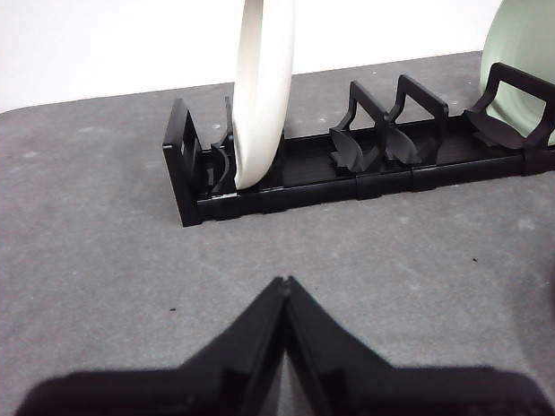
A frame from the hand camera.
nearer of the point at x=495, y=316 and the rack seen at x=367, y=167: The point at x=495, y=316
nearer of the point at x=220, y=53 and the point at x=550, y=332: The point at x=550, y=332
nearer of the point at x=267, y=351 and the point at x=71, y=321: The point at x=267, y=351
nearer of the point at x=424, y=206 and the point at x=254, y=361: The point at x=254, y=361
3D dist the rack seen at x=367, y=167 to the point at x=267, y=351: 30.1 centimetres
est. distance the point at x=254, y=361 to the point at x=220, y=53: 69.3 centimetres
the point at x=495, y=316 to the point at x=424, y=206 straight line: 12.3 centimetres
